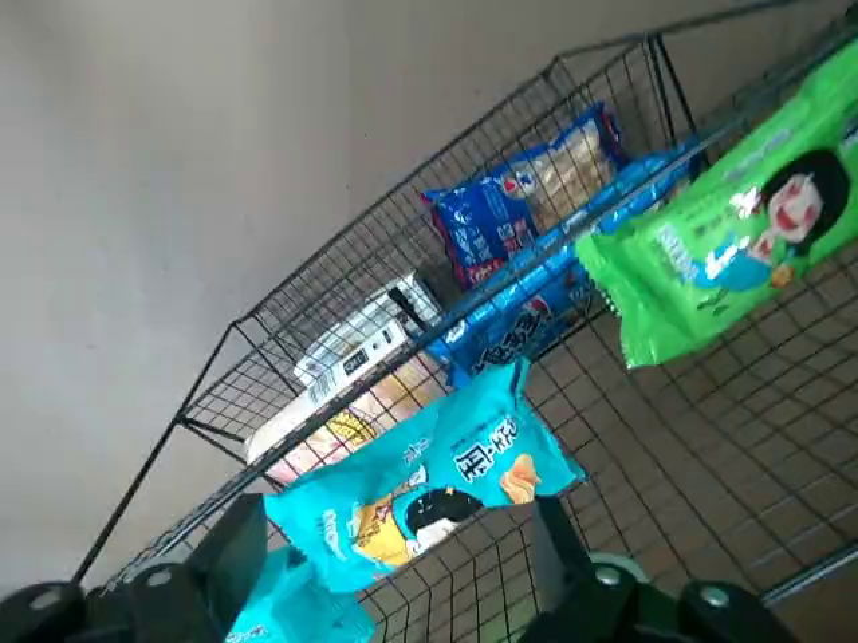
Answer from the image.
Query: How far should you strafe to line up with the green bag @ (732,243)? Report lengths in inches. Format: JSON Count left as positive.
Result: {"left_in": -4.0}
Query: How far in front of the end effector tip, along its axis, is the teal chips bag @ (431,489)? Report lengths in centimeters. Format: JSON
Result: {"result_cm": 2.2}
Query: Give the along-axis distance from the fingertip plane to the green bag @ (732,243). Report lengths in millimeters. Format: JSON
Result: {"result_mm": 15}
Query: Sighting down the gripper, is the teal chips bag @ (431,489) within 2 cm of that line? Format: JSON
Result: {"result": true}
